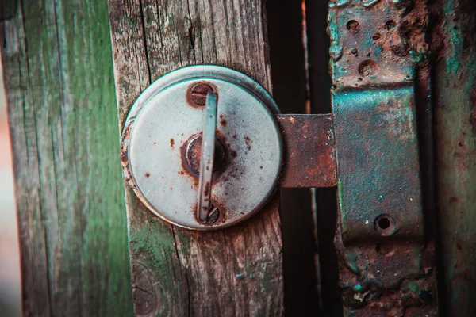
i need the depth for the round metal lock 21.4 centimetres
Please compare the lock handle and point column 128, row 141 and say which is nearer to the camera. the lock handle
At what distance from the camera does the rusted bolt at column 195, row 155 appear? 21.2 centimetres
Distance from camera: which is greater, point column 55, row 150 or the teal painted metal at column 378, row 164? point column 55, row 150
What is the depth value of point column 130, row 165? 21.8 centimetres
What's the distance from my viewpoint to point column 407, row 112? 20.8 centimetres
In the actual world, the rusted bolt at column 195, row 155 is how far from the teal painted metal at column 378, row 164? 7.3 centimetres
